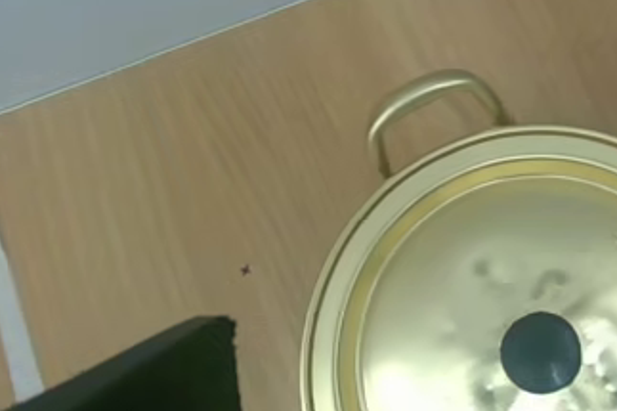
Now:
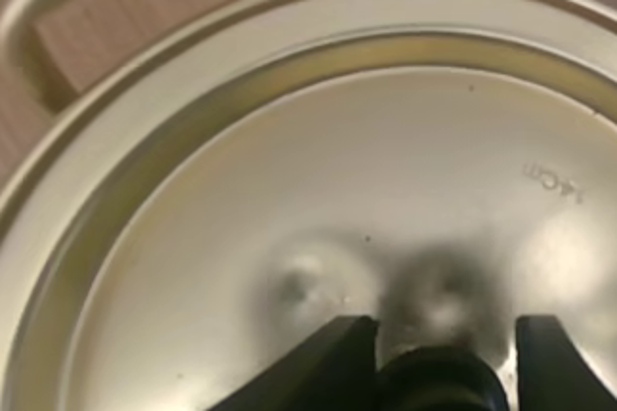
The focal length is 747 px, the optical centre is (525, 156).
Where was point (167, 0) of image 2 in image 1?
[422, 136]
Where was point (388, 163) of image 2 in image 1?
[533, 210]
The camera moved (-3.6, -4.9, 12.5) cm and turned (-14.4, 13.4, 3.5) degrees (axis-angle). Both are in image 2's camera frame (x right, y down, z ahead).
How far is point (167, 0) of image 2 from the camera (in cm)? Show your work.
Same point in image 1: (422, 136)
Lens distortion: small
With the camera's turn undone = (422, 136) rotated by (14.4, -13.4, -3.5) degrees = (218, -53)
Shift in y = -53 - 0 = -53 px
Pixels from centre = -53 - 156 = -209 px
Depth = (focal length * move down - pixels from centre * move ahead) / shift = (747 * (-4.9) - (-209) * 12.5) / (-53) = (-3660.3 - (-2612.5)) / (-53) = -1047.8 / (-53) = 19.8 cm
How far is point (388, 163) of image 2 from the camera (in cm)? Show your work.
Same point in image 1: (533, 210)
Lens distortion: small
With the camera's turn undone = (533, 210) rotated by (14.4, -13.4, -3.5) degrees = (351, 24)
Shift in y = 24 - 163 = -139 px
Pixels from centre = 24 - 156 = -132 px
Depth = (focal length * move down - pixels from centre * move ahead) / shift = (747 * (-4.9) - (-132) * 12.5) / (-139) = (-3660.3 - (-1650)) / (-139) = -2010.3 / (-139) = 14.5 cm
